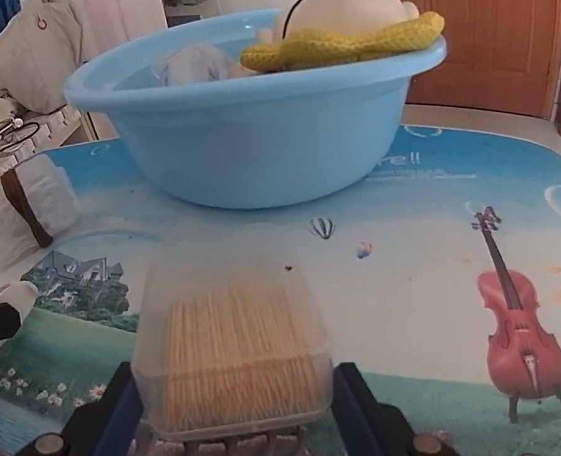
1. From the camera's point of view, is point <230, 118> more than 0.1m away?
yep
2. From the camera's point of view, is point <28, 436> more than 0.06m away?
yep
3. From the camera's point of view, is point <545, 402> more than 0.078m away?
yep
